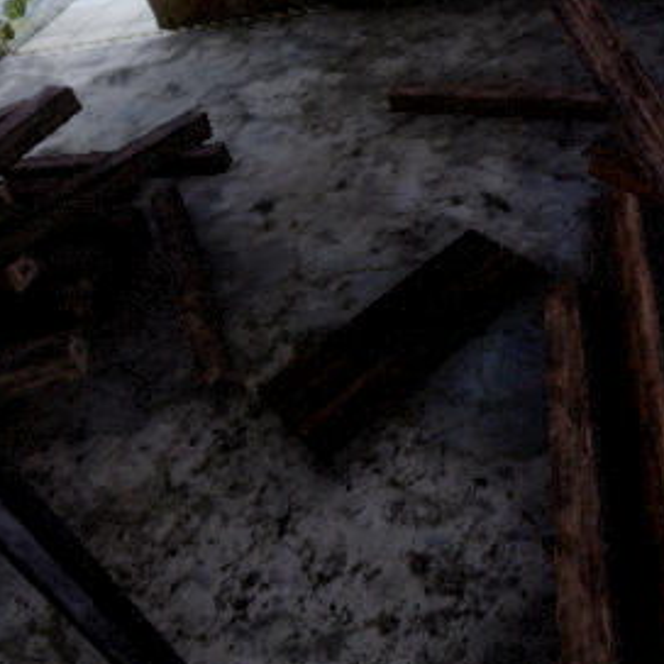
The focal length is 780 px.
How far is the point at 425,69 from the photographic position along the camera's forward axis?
26.4 feet

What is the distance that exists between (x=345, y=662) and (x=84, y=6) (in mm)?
12446

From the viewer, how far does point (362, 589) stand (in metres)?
4.39

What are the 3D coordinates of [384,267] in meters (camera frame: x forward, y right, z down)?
(6.05, 0.42, -0.54)

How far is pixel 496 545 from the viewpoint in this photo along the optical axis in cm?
431

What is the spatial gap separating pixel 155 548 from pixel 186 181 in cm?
394

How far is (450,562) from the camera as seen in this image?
4.33 metres

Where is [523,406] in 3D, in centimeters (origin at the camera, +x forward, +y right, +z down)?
(481, 117, 41)

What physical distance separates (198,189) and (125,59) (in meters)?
4.12

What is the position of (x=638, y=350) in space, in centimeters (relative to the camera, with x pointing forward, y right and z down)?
(433, 172, 8)

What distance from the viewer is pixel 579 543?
3525mm

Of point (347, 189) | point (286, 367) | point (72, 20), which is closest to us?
point (286, 367)

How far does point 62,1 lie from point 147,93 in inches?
210

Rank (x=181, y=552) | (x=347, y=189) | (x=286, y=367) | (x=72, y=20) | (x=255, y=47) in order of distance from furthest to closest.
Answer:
(x=72, y=20), (x=255, y=47), (x=347, y=189), (x=286, y=367), (x=181, y=552)

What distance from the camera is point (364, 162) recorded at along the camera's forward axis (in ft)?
23.4

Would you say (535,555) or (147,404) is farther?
(147,404)

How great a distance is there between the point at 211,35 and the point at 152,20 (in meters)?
1.92

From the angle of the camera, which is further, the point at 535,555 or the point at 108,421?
the point at 108,421

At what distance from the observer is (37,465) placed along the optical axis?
574 centimetres

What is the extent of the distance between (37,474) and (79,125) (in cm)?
523

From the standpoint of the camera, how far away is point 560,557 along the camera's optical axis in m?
3.55

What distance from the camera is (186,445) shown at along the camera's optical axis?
5440 millimetres
